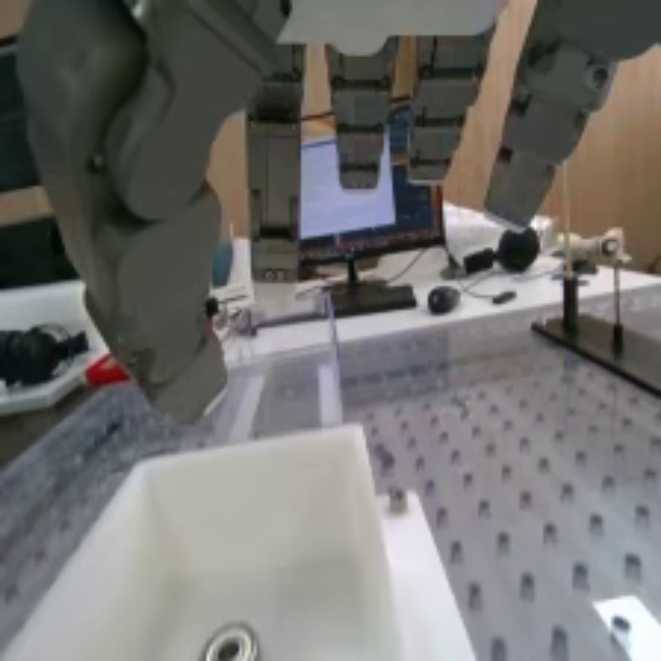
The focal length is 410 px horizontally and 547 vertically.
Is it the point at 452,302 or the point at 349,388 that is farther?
the point at 452,302

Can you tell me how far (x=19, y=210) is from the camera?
2.49m

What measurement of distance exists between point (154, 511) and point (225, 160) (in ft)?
9.08

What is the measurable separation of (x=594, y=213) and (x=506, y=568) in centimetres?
312.0

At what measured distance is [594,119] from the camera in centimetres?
263.9

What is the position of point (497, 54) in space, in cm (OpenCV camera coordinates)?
(101.9, -129.8, 251.6)

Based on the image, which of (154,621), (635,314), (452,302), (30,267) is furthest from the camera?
(30,267)

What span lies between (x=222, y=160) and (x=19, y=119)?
157.4 cm

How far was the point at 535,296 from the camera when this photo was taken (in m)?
0.88

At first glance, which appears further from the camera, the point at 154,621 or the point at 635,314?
the point at 635,314

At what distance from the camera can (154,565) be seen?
181 millimetres

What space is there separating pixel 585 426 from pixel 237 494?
0.24 m

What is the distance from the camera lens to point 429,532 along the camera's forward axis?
7.96 inches

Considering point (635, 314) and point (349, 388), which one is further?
point (635, 314)

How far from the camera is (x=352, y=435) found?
18.4 centimetres

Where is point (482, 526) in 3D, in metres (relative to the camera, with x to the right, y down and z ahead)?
(0.078, 0.079, 0.213)

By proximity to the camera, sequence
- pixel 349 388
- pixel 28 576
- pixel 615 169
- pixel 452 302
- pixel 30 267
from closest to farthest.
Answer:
pixel 28 576
pixel 349 388
pixel 452 302
pixel 30 267
pixel 615 169

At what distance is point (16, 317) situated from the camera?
1.00 meters

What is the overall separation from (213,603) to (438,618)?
0.10 metres

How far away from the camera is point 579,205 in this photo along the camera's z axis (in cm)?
270.2

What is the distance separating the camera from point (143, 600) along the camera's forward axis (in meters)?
0.17

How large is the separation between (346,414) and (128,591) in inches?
8.51

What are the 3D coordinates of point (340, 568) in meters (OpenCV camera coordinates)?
(0.003, 0.086, 0.192)
